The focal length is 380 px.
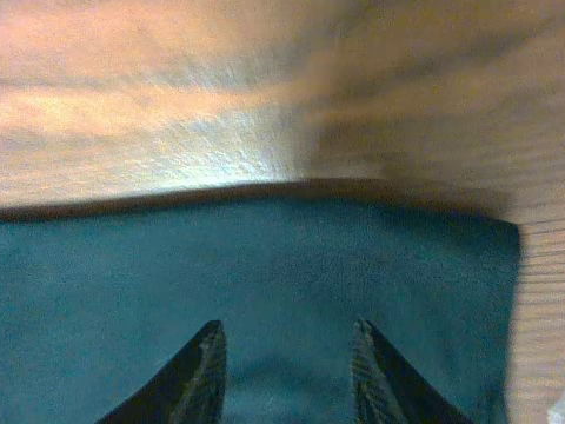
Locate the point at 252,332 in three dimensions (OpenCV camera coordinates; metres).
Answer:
(-0.012, 0.048, 0.153)

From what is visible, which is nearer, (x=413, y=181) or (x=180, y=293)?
(x=413, y=181)

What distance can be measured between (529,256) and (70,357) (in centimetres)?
19.1

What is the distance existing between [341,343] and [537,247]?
0.078m

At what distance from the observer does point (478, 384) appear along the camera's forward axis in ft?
0.479

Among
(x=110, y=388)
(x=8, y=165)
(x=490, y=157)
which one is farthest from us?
(x=110, y=388)

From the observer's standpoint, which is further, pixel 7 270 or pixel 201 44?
pixel 7 270

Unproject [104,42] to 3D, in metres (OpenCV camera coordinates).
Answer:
(-0.060, -0.057, 0.129)

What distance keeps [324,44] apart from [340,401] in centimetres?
13.8

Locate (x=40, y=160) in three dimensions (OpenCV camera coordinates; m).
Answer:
(-0.091, -0.019, 0.144)

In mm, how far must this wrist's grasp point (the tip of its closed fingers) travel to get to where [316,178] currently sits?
61

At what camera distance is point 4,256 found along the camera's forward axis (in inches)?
6.26

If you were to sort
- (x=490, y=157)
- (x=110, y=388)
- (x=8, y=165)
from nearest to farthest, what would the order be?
(x=490, y=157) → (x=8, y=165) → (x=110, y=388)

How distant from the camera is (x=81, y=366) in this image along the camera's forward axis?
0.170 meters

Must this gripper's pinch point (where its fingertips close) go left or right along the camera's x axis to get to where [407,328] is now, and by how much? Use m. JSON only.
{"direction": "right", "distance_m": 0.046}

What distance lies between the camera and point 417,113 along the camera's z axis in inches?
4.86

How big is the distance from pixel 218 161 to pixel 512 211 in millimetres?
103

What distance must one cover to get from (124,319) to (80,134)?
0.249ft

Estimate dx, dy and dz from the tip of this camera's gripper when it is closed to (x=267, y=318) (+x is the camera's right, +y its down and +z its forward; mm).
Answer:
(-7, 7, 55)

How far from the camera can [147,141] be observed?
13.7 cm

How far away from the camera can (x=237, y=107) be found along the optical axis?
0.130 m

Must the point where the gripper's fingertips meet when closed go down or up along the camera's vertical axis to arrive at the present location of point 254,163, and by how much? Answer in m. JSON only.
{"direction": "up", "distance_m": 0.052}

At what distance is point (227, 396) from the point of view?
164 millimetres

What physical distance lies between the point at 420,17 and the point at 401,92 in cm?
2.3

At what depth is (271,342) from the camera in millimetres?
153

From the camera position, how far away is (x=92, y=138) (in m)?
0.139
